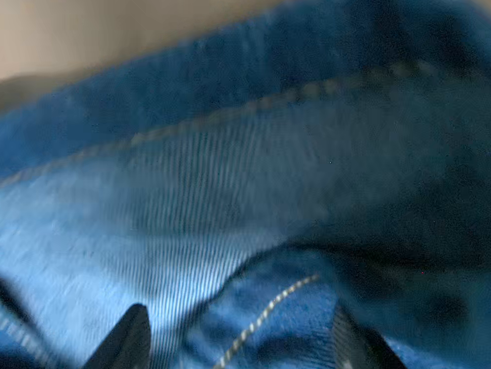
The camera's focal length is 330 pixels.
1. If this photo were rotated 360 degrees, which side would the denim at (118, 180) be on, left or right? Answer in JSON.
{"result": "left"}
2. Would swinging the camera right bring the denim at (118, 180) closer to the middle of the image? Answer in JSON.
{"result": "no"}
